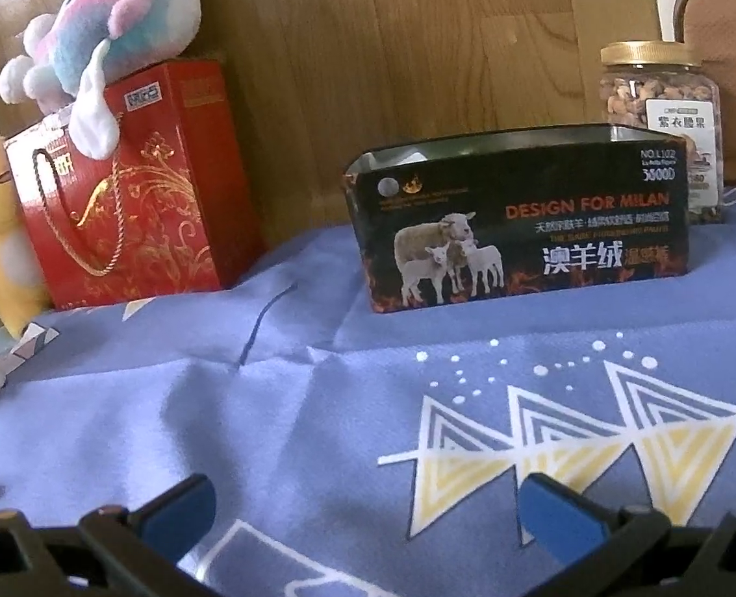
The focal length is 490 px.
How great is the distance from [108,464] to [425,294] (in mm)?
191

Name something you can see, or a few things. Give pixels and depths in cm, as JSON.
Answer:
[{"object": "blue patterned cloth", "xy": [258, 414], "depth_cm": 21.1}, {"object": "red gift bag", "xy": [128, 193], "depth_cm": 35.1}, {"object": "pastel plush toy", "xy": [115, 37], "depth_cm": 28.3}]

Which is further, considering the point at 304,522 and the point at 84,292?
the point at 84,292

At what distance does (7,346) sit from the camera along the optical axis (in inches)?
15.40

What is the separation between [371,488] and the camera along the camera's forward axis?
0.158 m

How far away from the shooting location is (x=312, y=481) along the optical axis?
16.7 centimetres

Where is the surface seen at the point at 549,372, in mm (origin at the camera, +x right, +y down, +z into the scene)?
(76, 30, 191)

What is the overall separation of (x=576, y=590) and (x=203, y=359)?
23.7 centimetres

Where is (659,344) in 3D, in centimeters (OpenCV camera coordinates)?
(13.1, 1.7, 19.0)

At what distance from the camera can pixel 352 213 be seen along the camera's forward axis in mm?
261

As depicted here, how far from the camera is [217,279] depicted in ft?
1.230

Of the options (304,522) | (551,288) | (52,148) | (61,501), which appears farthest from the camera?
(52,148)

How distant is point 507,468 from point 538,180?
0.500ft

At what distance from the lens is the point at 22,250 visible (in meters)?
0.395

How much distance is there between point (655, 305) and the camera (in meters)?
0.224

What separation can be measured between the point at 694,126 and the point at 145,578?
0.408 m

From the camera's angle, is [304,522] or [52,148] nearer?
[304,522]

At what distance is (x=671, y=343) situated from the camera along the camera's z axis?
0.188m
